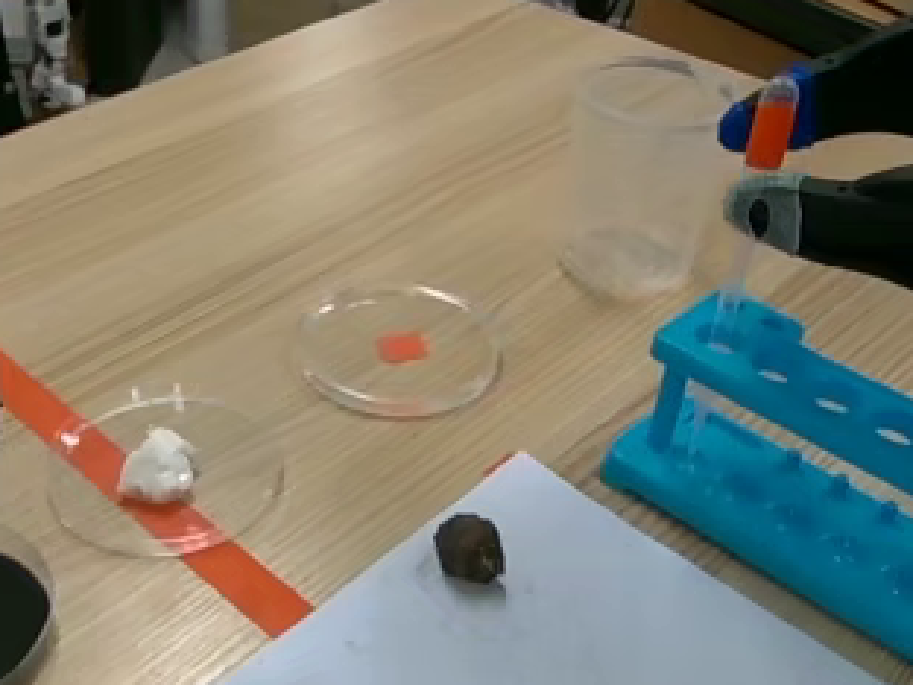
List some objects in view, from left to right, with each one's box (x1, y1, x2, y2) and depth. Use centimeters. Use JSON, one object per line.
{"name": "clear petri dish", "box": [47, 389, 284, 559], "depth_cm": 45.1}
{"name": "white chunk", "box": [117, 427, 196, 504], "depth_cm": 43.3}
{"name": "clear petri dish", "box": [296, 284, 500, 419], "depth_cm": 51.7}
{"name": "dark brown rock", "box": [433, 512, 506, 585], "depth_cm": 40.1}
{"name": "clear plastic beaker", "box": [562, 56, 740, 299], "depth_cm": 50.9}

